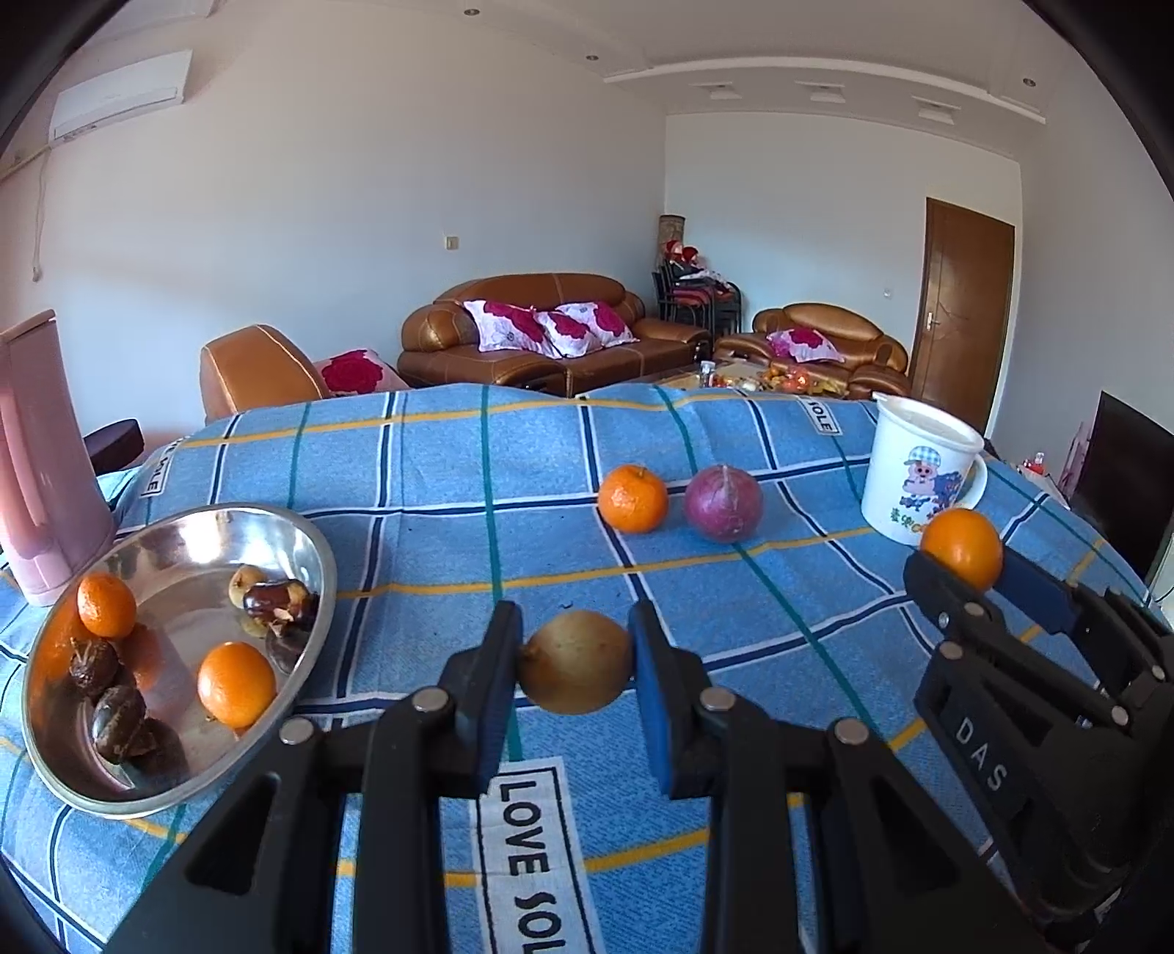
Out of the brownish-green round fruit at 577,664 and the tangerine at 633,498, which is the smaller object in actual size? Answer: brownish-green round fruit
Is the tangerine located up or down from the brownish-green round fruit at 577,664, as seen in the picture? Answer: up
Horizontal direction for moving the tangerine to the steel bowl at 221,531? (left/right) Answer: left
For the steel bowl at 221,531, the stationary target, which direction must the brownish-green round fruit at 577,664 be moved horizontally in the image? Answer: left
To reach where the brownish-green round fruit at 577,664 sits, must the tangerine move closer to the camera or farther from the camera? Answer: closer
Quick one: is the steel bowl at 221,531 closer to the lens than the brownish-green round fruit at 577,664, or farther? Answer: farther
